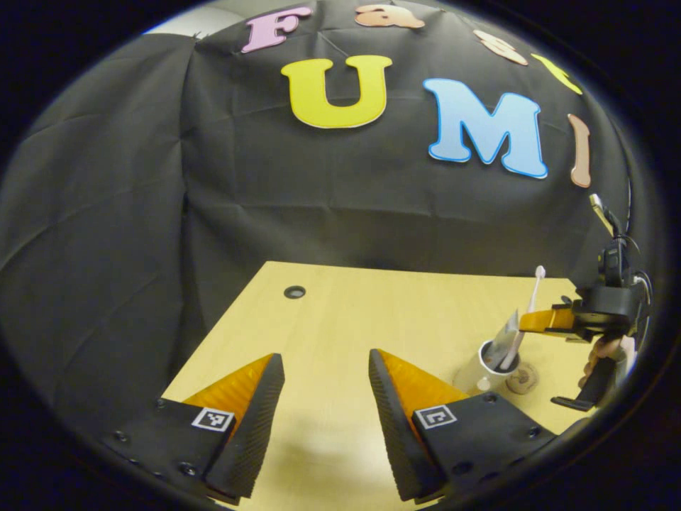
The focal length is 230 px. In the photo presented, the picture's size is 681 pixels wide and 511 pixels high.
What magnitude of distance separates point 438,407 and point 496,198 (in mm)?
715

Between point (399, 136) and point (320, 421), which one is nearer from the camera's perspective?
point (320, 421)

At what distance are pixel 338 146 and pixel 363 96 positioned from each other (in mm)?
197

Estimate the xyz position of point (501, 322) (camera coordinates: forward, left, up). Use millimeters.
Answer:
(446, -417, -191)

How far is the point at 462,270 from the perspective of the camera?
27.50 inches

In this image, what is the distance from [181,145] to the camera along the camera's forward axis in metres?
0.604

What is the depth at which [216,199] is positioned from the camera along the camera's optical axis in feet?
2.354

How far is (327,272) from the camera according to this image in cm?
67.0

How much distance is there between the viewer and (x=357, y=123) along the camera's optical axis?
0.537m

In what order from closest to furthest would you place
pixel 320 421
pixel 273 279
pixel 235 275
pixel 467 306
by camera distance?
pixel 320 421, pixel 467 306, pixel 273 279, pixel 235 275

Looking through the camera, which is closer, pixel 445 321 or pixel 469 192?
pixel 445 321

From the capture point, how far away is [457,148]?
516mm

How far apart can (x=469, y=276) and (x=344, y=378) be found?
560 millimetres

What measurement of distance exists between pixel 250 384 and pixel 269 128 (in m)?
0.735

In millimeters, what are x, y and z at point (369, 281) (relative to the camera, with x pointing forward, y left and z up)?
(630, -84, -83)

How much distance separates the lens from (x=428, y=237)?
2.201ft

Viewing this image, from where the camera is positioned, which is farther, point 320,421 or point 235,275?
point 235,275

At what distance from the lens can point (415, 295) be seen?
56.9cm

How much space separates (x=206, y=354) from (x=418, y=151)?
2.506 ft

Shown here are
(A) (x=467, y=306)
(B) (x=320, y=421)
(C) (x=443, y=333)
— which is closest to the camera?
(B) (x=320, y=421)

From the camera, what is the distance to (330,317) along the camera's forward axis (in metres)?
0.486

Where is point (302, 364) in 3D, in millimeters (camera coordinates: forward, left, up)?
(359, 66, -223)

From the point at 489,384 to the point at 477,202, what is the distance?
0.567 meters
